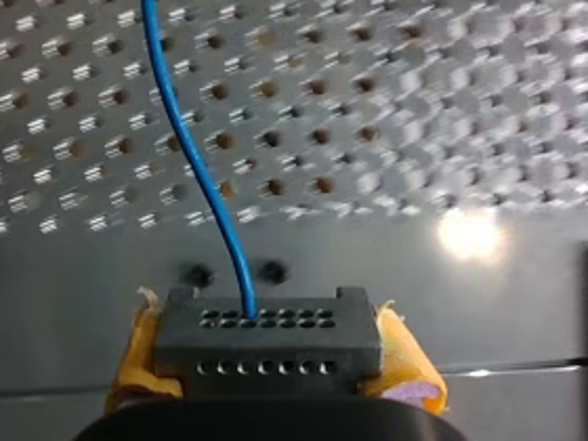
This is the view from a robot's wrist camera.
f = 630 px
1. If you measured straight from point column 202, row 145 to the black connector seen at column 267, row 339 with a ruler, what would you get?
14.9 centimetres
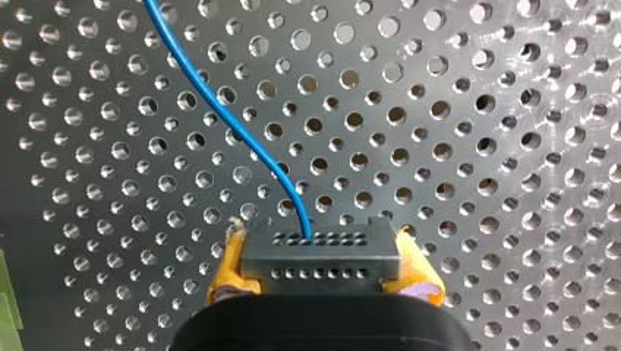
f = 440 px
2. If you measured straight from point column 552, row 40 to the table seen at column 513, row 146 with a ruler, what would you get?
4.9 centimetres
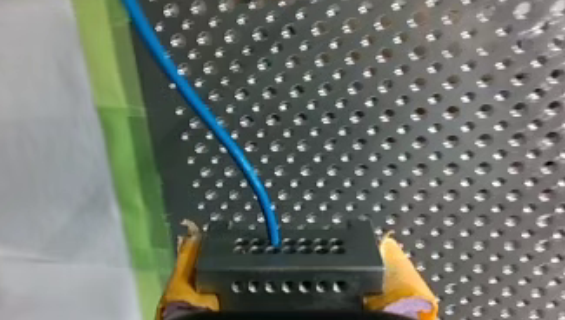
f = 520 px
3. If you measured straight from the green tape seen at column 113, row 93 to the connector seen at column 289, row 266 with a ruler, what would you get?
31.6 centimetres
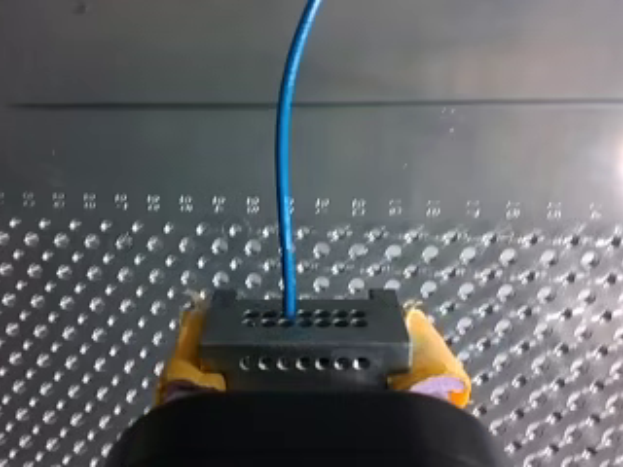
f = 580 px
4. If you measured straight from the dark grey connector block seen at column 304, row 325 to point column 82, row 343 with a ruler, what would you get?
28.5 centimetres
